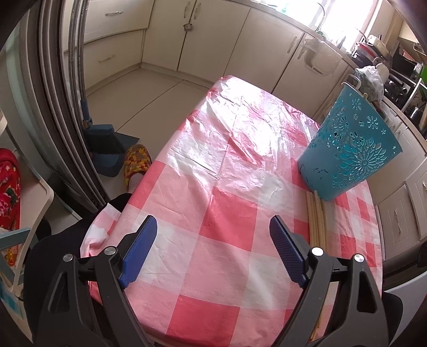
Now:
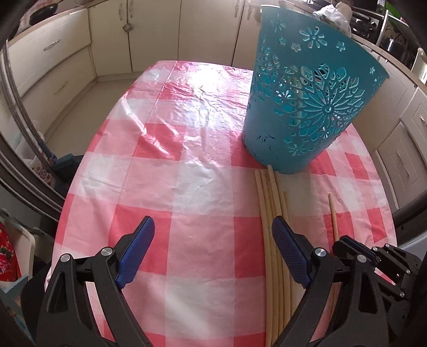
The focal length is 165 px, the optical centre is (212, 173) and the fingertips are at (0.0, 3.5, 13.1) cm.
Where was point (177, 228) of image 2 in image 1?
[261, 216]
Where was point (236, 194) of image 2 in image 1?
[295, 204]
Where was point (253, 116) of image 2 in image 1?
[315, 153]
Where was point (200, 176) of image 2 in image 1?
[275, 184]
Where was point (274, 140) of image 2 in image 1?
[326, 173]
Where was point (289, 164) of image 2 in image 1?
[327, 193]
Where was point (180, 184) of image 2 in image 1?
[262, 185]
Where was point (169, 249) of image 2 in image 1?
[254, 231]
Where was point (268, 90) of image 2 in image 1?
[335, 141]
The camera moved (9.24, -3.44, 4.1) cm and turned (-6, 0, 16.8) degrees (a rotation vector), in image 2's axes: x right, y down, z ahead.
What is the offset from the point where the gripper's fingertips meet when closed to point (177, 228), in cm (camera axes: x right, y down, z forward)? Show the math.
Same point in image 1: (261, 216)
Lens distortion: too large to triangulate
Depth by eye ≈ 13.3 cm
Right of the camera ≈ -3.0 cm
Down from the camera ≈ 4.7 cm
From the fingertips = (right, down, depth) - fingertips = (-3.0, 4.7, 13.3) - (0.0, 3.5, 13.1) = (-3.0, 1.2, 0.2) cm
Between the fingers? maybe
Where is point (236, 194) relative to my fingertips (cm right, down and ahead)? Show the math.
Same point in image 1: (295, 204)
Lens distortion: too large to triangulate
Depth by eye ≈ 15.8 cm
Right of the camera = (x - centre x) * depth / focal length = (236 - 212) * 15.8 / 165 = 2.3 cm
Down from the camera = (y - centre y) * depth / focal length = (194 - 173) * 15.8 / 165 = 2.0 cm
From the fingertips = (right, down, depth) - fingertips = (2.3, 2.0, 15.8) - (0.0, 3.5, 13.1) = (2.3, -1.5, 2.7) cm
Between the fingers? no
